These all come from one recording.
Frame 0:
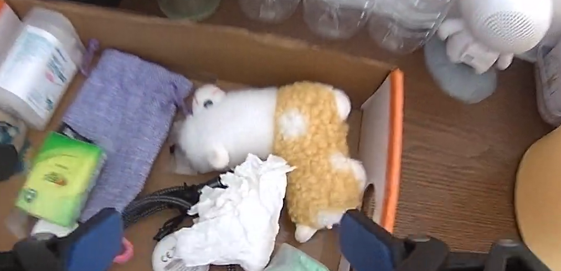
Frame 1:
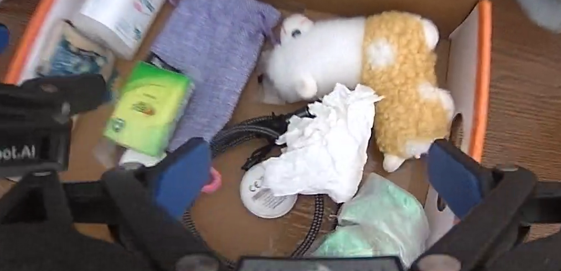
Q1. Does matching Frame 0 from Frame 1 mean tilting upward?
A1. yes

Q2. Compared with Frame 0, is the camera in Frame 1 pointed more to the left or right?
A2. left

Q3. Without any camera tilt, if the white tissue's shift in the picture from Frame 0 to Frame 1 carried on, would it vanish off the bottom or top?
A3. top

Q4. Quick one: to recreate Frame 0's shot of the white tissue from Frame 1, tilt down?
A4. no

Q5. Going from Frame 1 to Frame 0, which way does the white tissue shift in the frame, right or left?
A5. left

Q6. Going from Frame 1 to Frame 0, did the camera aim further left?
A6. no

